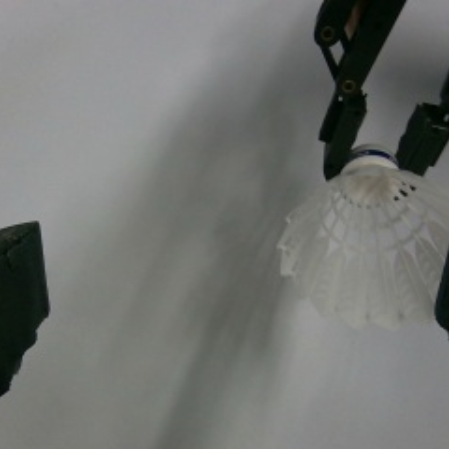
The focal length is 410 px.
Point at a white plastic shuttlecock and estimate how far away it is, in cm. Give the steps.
Pixel: (367, 234)
Edge pixels: (326, 314), (423, 178)
Span in the image = √((423 - 326)² + (314 - 178)²) = 167 px
Actual span ≈ 6.4 cm
Distance from the camera = focal length × actual span / span in the image = 410 × 6.4 / 167 = 15.7 cm
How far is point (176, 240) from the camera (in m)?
0.246
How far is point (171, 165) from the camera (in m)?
0.271
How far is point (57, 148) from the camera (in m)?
0.272
